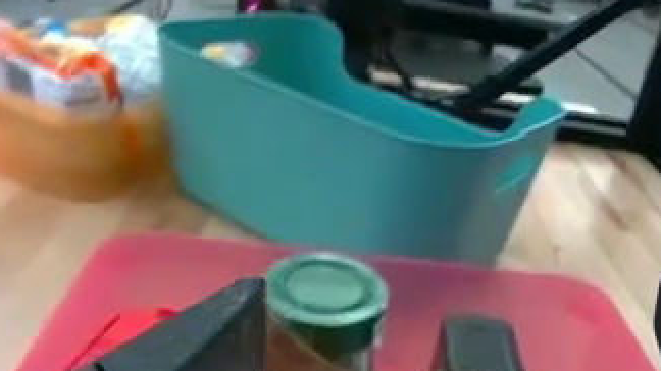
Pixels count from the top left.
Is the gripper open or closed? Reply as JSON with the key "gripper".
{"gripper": "open"}
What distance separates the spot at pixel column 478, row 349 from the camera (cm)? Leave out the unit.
25
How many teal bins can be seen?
There is one teal bin.
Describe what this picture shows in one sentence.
A gripper's dark fingers reach over a pink surface towards a jar with a green lid, with a teal bin and an orange container of packaged items behind it on a light wooden table.
